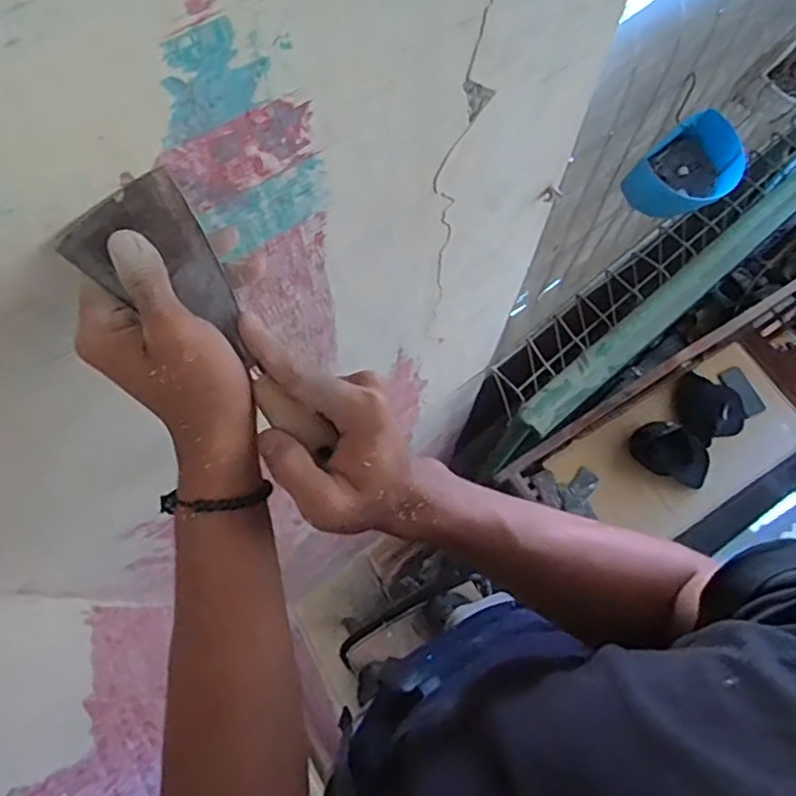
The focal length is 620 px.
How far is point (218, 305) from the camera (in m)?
0.345
